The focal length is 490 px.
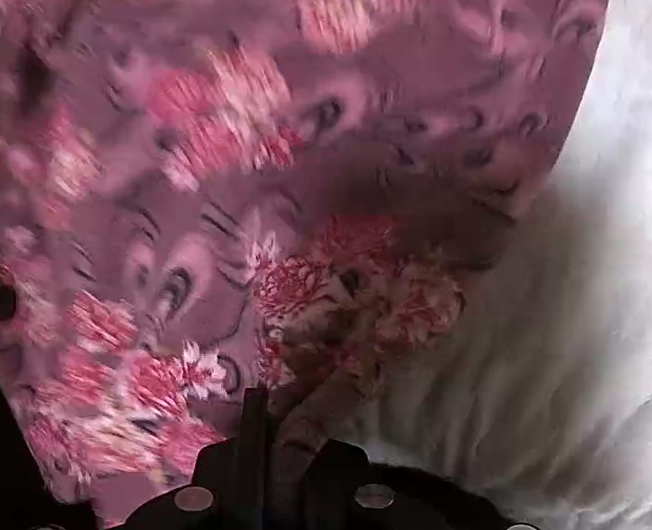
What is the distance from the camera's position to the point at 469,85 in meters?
0.134

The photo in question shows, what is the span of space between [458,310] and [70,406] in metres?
0.146

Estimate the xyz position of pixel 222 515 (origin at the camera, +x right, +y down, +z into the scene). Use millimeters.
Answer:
(-17, 44, 75)

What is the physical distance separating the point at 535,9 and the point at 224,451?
0.532 ft

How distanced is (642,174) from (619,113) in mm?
21

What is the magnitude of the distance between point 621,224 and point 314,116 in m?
0.091

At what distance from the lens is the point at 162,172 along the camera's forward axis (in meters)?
0.142

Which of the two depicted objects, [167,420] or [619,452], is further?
[167,420]

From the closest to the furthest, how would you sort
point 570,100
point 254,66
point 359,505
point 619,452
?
point 359,505
point 619,452
point 570,100
point 254,66

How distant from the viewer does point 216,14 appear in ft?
0.535

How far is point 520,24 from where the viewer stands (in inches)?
5.43

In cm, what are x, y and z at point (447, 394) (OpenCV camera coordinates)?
(3.0, 3.2, 11.6)

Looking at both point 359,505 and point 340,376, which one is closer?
point 359,505

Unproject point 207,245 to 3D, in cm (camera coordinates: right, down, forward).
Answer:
(-3.2, -0.6, 13.2)

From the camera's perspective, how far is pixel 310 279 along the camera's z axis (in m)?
0.124

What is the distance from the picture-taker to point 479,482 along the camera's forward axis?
0.382 ft

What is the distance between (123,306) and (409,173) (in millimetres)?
95

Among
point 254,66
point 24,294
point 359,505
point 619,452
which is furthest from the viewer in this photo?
point 24,294

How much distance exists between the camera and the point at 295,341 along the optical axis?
0.394ft

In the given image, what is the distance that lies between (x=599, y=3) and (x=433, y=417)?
148 mm

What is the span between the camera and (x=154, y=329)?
14.0 centimetres

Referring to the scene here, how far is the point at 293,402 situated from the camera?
0.117 m
